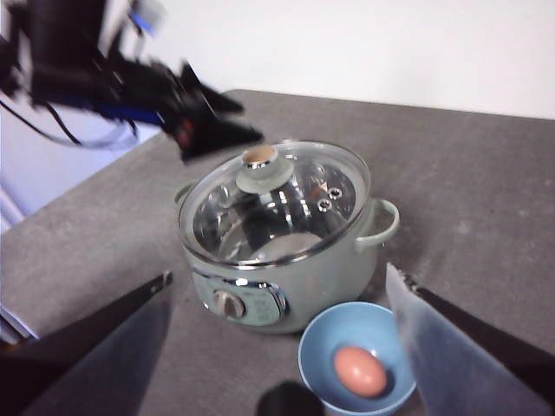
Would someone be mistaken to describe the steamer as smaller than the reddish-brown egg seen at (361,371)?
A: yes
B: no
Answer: A
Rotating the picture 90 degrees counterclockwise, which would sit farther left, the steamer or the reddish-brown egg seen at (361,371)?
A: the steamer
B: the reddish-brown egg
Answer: A
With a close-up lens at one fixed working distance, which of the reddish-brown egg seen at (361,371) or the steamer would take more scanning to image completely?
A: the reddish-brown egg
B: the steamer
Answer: B
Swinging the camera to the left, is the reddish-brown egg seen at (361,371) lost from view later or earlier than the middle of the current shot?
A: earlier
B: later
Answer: A
